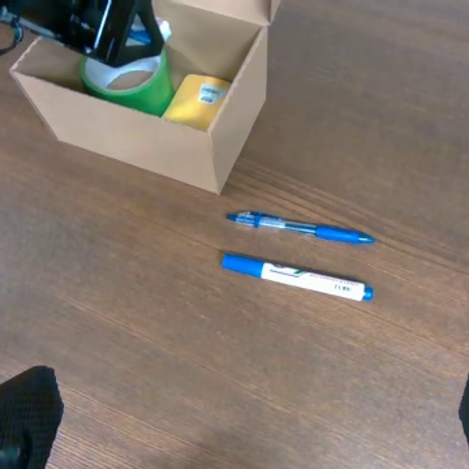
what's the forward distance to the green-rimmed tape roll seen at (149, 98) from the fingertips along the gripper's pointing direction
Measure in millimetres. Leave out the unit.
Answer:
384
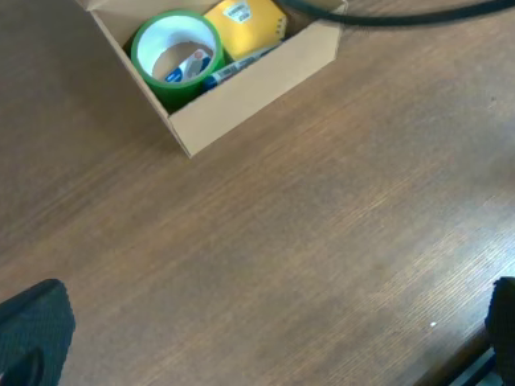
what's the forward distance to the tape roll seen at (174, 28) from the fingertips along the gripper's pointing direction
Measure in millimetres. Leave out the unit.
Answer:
392
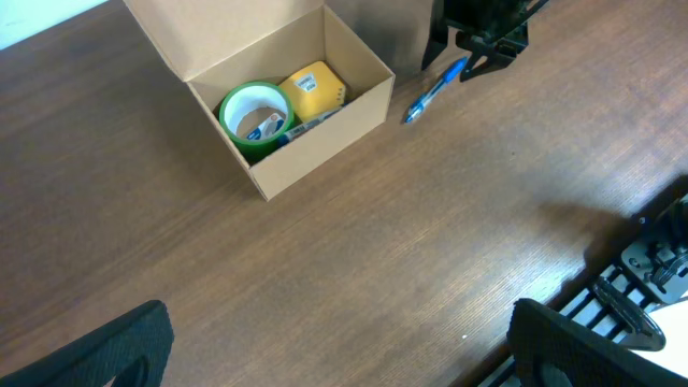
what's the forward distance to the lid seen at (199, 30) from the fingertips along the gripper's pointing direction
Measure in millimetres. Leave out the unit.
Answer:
359
